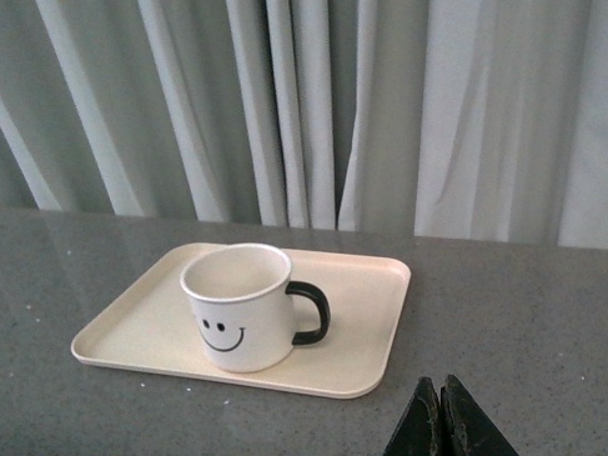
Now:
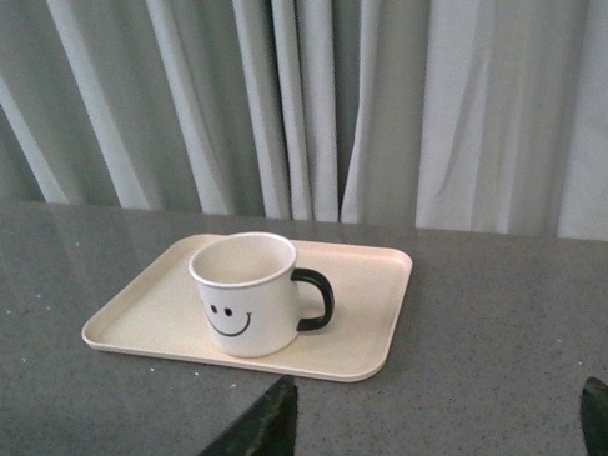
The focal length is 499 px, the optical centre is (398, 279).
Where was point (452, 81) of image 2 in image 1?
[451, 88]
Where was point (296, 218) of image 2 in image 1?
[292, 225]
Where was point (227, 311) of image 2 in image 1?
[220, 326]
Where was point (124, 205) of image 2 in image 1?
[118, 212]
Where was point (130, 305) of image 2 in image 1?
[122, 317]
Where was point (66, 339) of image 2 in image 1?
[55, 353]
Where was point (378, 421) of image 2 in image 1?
[375, 441]
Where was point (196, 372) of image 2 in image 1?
[188, 388]
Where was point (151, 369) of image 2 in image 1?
[142, 384]
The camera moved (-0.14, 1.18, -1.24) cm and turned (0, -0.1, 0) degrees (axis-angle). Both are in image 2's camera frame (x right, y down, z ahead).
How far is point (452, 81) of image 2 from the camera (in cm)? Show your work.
Same point in image 1: (451, 88)
Lens distortion: small
Corrected for the turn = (451, 88) rotated by (0, 0.1, 0) degrees = (452, 88)
Shift in y = 88 - 81 = 7 px, too small to triangulate
Depth ≈ 55.2 cm
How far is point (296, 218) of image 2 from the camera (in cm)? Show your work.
Same point in image 1: (292, 225)
Lens distortion: small
Corrected for the turn = (292, 225) rotated by (0, 0.1, 0) degrees = (293, 225)
Shift in y = 225 - 218 = 7 px, too small to triangulate
Depth ≈ 71.9 cm
